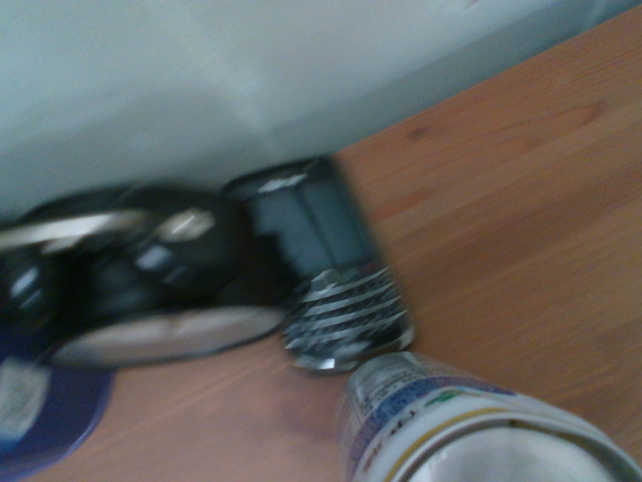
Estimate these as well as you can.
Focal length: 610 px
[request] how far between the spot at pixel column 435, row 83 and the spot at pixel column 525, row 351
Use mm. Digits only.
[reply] 186
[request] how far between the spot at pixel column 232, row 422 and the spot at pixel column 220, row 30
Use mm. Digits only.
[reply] 200
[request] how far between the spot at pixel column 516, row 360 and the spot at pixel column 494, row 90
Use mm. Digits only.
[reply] 150
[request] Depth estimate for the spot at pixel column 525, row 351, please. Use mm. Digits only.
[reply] 310
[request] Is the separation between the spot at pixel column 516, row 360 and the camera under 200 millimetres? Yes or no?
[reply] no
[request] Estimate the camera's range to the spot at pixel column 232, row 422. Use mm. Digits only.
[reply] 325
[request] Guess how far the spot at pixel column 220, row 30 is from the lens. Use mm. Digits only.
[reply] 290
